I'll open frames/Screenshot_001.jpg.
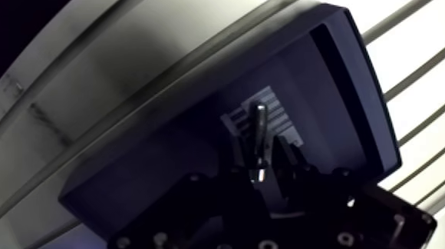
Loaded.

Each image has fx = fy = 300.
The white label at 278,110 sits eighteen centimetres from the camera.
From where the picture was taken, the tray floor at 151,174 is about nineteen centimetres away.
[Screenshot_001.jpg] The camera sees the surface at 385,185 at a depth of twenty-four centimetres.
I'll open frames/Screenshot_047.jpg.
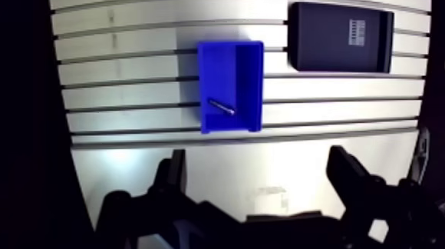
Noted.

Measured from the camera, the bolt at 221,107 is fifty-four centimetres away.
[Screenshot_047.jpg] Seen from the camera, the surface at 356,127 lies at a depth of sixty centimetres.
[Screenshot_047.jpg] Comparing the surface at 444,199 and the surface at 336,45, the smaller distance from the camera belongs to the surface at 336,45.
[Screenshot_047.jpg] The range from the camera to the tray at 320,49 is fifty-two centimetres.
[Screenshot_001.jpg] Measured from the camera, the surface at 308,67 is seventeen centimetres away.
